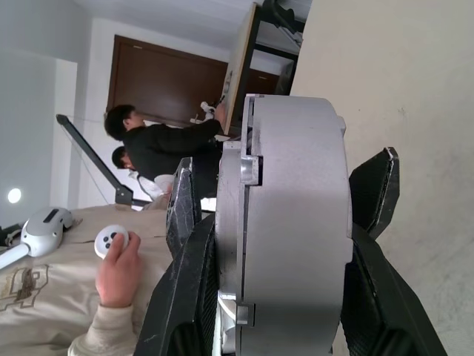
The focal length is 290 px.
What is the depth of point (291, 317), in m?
0.070
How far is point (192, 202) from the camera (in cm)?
9.0
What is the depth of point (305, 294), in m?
0.068
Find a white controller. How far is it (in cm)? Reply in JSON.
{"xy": [111, 239], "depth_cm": 52.7}
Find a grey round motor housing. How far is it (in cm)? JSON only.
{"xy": [296, 222], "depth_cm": 6.8}
